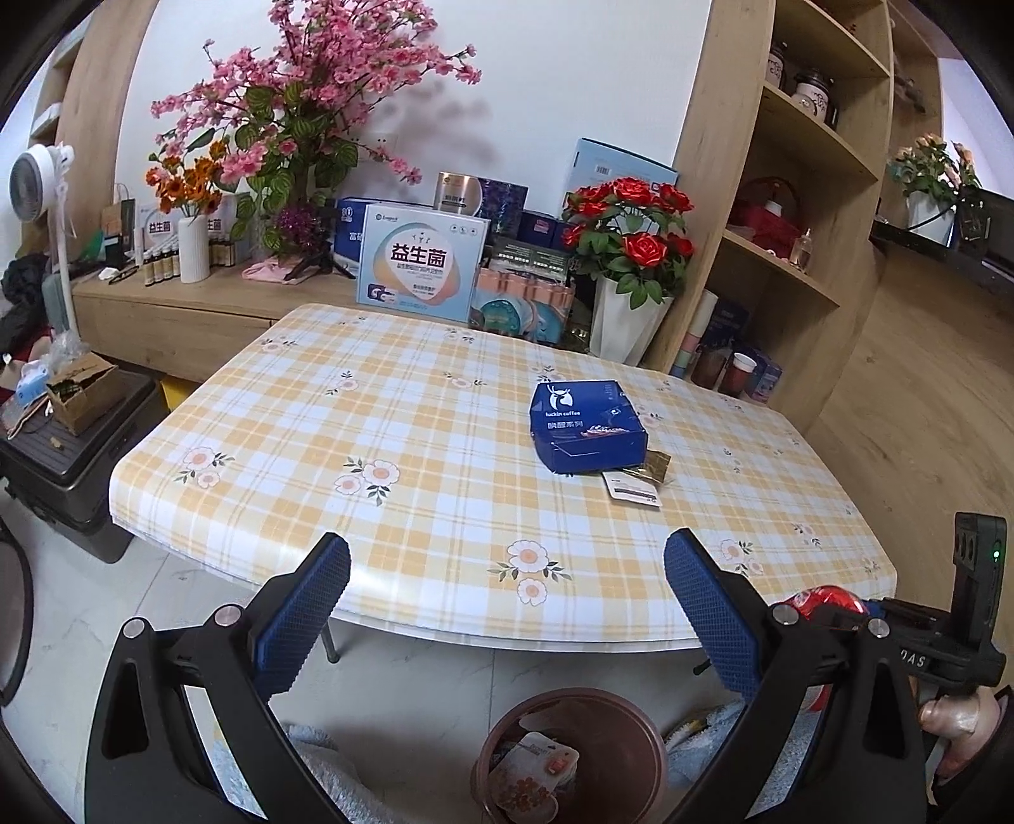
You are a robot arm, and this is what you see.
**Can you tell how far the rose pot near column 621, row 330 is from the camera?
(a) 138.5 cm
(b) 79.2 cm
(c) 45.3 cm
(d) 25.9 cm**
(b) 79.2 cm

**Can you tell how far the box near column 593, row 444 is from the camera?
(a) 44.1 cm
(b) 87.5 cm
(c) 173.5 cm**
(a) 44.1 cm

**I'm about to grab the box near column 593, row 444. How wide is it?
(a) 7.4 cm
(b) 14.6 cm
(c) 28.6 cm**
(b) 14.6 cm

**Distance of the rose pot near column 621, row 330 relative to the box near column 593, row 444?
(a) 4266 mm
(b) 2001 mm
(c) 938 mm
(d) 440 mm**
(d) 440 mm

